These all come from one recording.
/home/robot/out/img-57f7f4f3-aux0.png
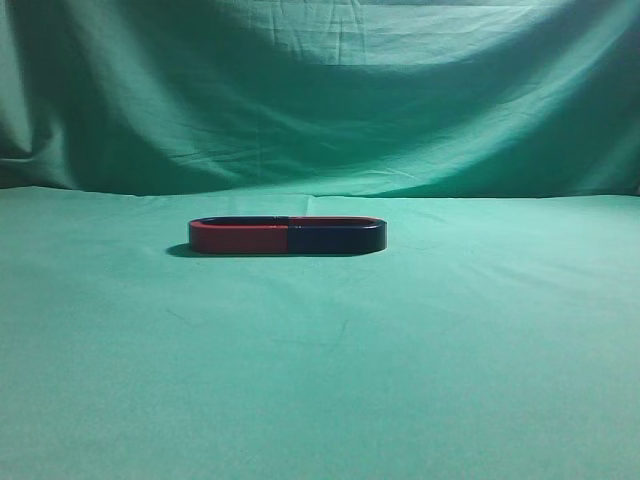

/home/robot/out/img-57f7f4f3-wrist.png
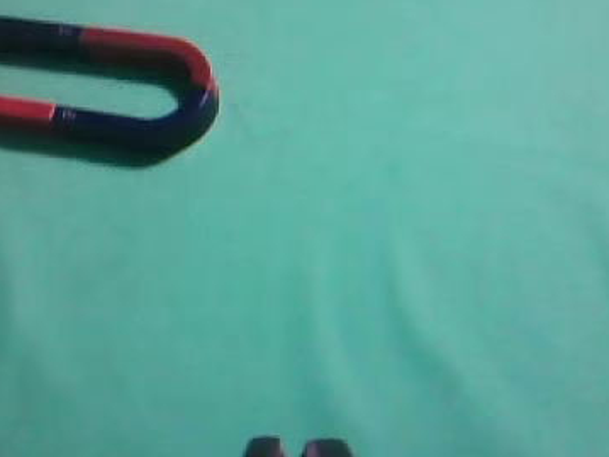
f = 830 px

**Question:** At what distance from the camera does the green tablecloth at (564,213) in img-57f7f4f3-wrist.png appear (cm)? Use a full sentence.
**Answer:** The scene depth at the green tablecloth at (564,213) in img-57f7f4f3-wrist.png is 41.1 cm.

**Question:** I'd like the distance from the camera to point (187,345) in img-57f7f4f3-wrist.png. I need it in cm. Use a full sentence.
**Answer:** Measured from the camera, point (187,345) in img-57f7f4f3-wrist.png is 40.7 cm away.

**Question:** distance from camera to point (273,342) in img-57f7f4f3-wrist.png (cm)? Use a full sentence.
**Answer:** The distance from the camera to point (273,342) in img-57f7f4f3-wrist.png is 40.5 cm.

